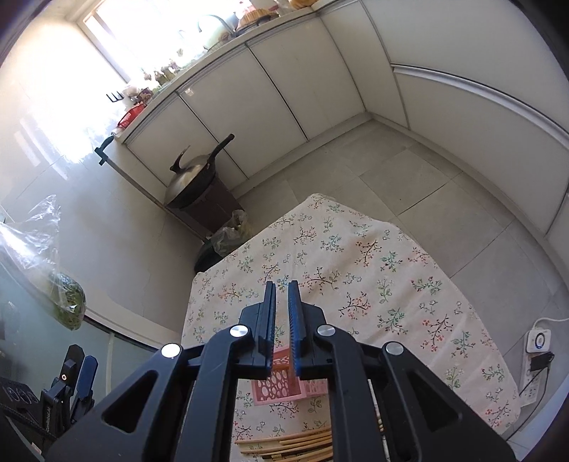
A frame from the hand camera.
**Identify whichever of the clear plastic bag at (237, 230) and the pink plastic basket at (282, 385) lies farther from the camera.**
the clear plastic bag

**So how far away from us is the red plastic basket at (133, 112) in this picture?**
85.4 centimeters

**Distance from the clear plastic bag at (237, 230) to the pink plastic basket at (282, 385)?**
75.0 centimeters

